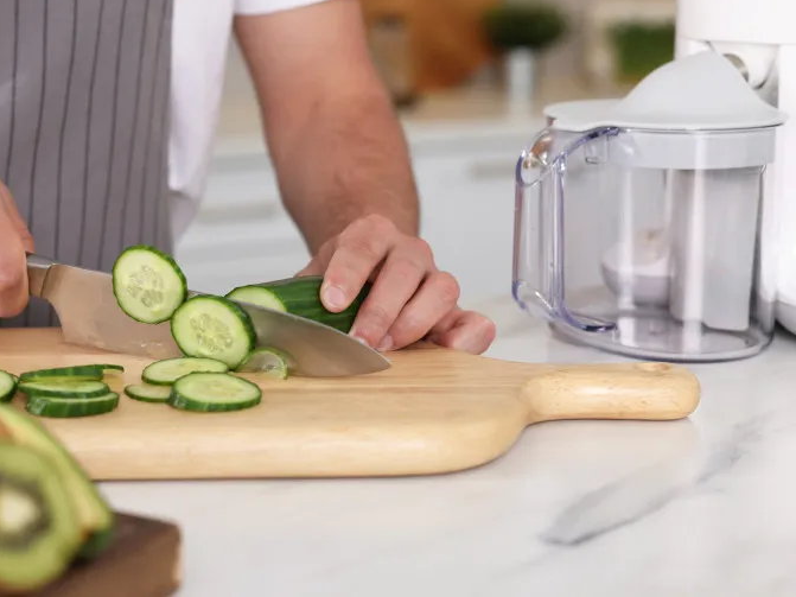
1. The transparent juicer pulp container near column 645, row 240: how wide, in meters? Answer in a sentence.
Width-wise, the transparent juicer pulp container near column 645, row 240 comes in at 0.166 meters.
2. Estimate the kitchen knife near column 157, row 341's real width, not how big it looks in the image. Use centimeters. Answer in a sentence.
The estimated width of the kitchen knife near column 157, row 341 is 3.8 centimeters.
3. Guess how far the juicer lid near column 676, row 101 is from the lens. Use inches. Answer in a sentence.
Looking through the camera, the juicer lid near column 676, row 101 is about 45.7 inches away.
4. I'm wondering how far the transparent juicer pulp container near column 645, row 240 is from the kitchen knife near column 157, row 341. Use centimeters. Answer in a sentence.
The estimated distance from the transparent juicer pulp container near column 645, row 240 to the kitchen knife near column 157, row 341 is 30.6 centimeters.
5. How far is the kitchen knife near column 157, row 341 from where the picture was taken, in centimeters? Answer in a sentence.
The depth of the kitchen knife near column 157, row 341 is 116.3 centimeters.
